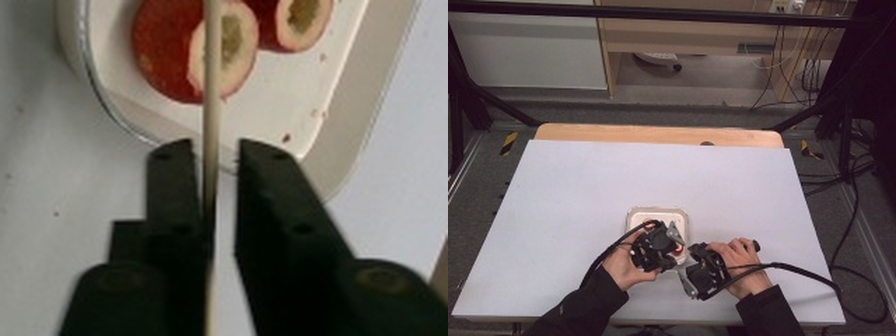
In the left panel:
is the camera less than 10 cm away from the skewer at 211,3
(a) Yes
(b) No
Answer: a
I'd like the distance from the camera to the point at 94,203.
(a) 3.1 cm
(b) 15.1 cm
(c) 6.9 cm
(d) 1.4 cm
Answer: b
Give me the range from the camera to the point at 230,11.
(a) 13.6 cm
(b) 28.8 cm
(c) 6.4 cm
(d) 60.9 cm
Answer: a
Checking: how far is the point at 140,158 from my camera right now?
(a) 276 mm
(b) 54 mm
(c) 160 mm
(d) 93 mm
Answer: c
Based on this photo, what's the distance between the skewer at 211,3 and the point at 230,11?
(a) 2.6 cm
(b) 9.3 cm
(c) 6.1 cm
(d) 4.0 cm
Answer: c
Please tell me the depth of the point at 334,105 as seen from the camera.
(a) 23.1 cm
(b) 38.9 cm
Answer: a
